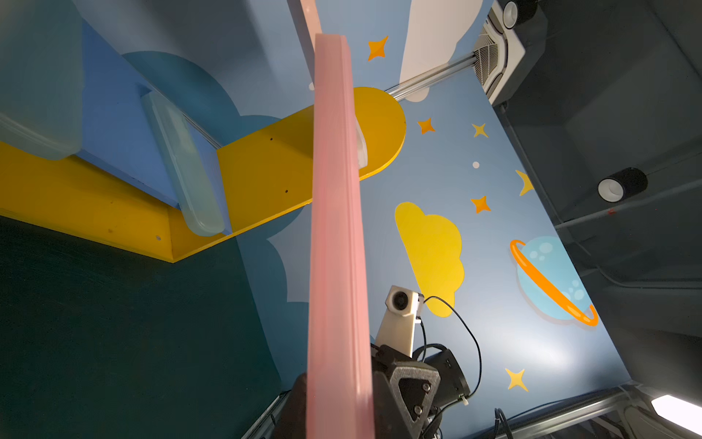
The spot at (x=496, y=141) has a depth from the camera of 80.6 cm.
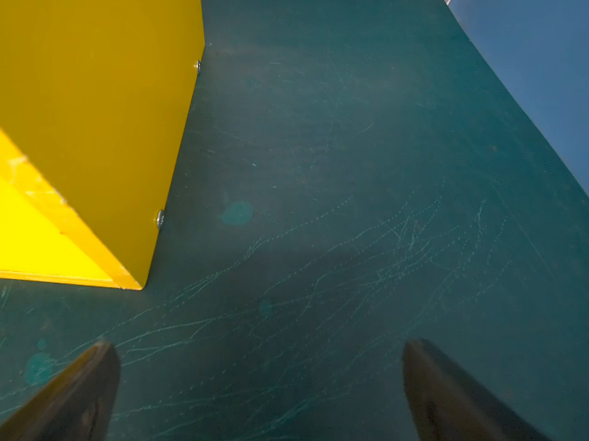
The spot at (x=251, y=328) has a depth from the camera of 16.3 cm.
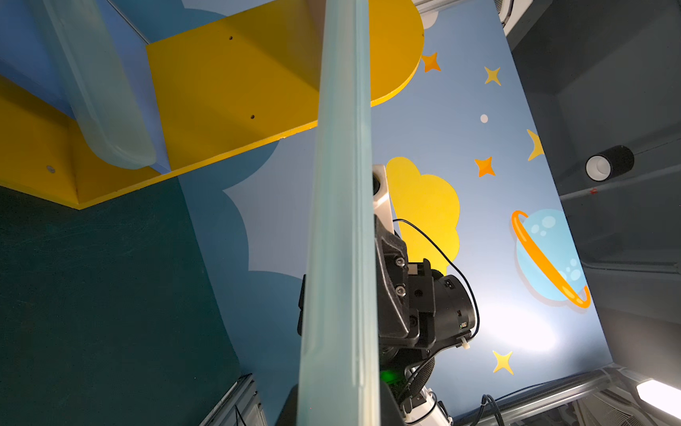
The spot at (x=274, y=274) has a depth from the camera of 71.8 cm.
